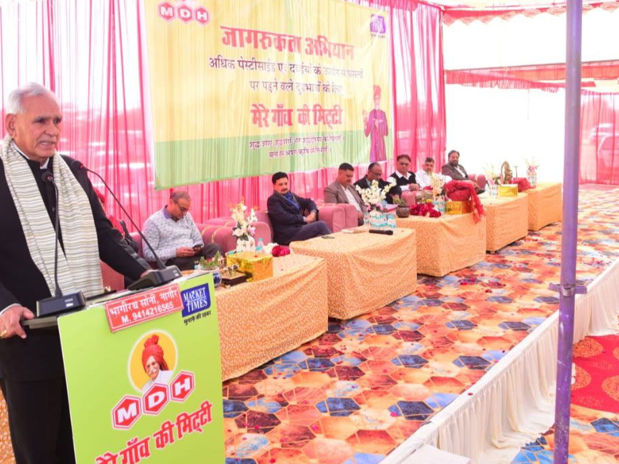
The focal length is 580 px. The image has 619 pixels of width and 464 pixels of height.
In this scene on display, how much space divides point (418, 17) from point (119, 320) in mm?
7832

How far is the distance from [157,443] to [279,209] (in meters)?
3.81

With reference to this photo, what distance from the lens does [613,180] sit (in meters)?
15.3

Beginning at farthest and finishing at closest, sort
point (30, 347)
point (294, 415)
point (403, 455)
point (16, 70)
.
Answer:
point (16, 70)
point (294, 415)
point (403, 455)
point (30, 347)

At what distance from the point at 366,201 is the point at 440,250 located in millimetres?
989

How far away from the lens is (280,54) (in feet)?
18.9

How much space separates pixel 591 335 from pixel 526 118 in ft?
34.3

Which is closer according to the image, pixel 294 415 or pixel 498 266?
pixel 294 415

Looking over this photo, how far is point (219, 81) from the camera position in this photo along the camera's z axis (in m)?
5.06

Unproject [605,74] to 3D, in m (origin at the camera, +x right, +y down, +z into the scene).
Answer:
(3.44, -1.83, 6.91)

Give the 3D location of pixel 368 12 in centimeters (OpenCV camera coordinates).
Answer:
(70, -261, 693)

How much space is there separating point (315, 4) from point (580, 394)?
4604 millimetres

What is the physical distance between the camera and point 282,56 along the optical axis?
5774mm

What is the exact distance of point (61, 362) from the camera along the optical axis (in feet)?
4.92

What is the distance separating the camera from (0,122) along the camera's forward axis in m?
3.75

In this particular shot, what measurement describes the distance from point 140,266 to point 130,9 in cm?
328

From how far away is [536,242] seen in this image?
292 inches

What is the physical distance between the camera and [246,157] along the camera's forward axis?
5.43 meters

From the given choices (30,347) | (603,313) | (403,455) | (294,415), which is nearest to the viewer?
(30,347)

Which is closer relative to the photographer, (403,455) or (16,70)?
(403,455)

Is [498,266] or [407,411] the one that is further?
[498,266]

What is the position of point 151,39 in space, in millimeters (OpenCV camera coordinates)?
(-1212, -1474, 4380)

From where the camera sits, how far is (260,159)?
5.61m
